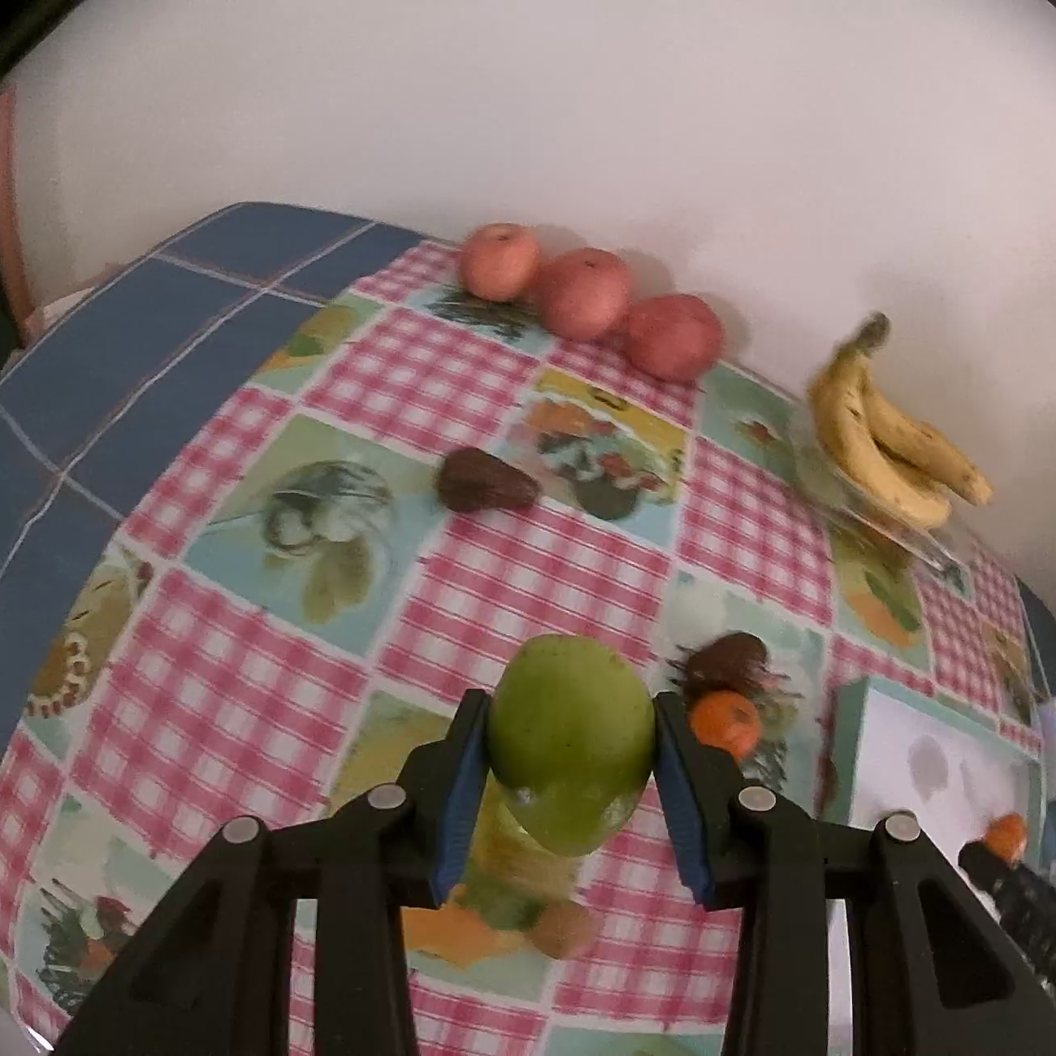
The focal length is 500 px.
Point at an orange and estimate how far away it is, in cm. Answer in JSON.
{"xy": [725, 720], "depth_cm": 21.8}
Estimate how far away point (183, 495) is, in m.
0.21
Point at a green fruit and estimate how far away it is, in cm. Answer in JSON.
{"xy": [572, 720], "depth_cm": 9.5}
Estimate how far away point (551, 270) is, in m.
0.33
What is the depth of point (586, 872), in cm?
19.3
